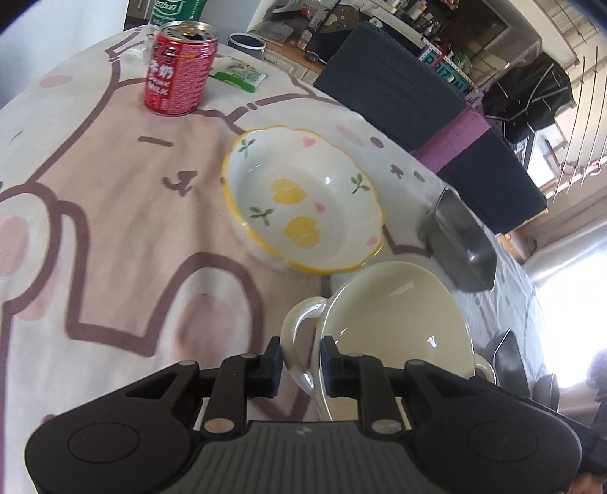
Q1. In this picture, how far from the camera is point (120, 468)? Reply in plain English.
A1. Depth: 3.9 centimeters.

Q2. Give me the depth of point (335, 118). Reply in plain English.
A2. Somewhere near 36.1 centimeters.

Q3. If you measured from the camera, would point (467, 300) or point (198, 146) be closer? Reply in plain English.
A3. Pretty sure it's point (198, 146).

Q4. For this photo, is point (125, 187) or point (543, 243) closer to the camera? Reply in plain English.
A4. Point (125, 187) sits closer.

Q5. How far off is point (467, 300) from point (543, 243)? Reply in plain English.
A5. My estimate is 299.3 centimeters.

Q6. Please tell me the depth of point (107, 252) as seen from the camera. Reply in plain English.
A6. It's roughly 16.8 centimeters from the lens.

